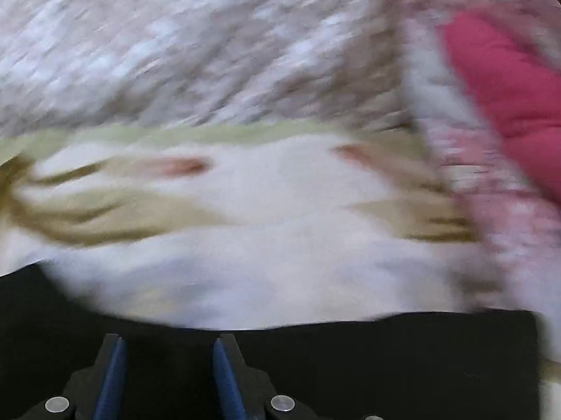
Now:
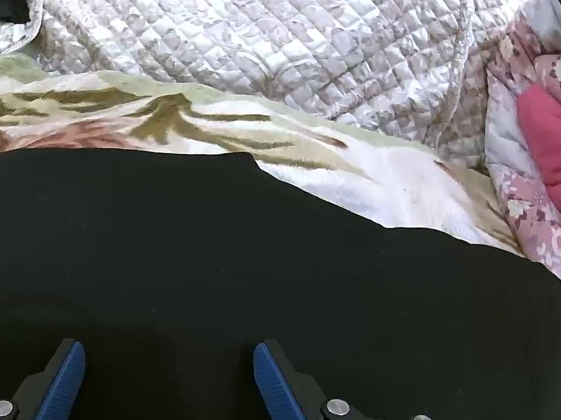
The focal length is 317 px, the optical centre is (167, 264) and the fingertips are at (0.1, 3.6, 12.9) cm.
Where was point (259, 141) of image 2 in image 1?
[82, 211]
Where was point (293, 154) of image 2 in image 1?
[117, 222]
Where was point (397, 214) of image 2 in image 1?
[266, 279]
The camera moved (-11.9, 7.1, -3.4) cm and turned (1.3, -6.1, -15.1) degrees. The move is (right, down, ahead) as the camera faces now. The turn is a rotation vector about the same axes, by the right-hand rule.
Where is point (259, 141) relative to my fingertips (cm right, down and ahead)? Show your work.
Same point in image 1: (82, 211)
Lens distortion: too large to triangulate
Depth by eye ≈ 28.5 cm
Right of the camera ≈ 9.0 cm
Down from the camera ≈ -12.1 cm
Offset = (right, down, depth) - fingertips = (9.0, -12.1, 28.5) - (0.1, 3.6, 12.9) = (8.9, -15.7, 15.6) cm
Between the fingers? no
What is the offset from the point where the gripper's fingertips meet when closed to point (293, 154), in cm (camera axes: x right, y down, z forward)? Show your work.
Same point in image 1: (117, 222)
Lens distortion: too large to triangulate
Depth by eye ≈ 26.3 cm
Right of the camera ≈ 11.6 cm
Down from the camera ≈ -10.2 cm
Offset = (right, down, depth) - fingertips = (11.6, -10.2, 26.3) - (0.1, 3.6, 12.9) = (11.5, -13.8, 13.4) cm
Between the fingers? no
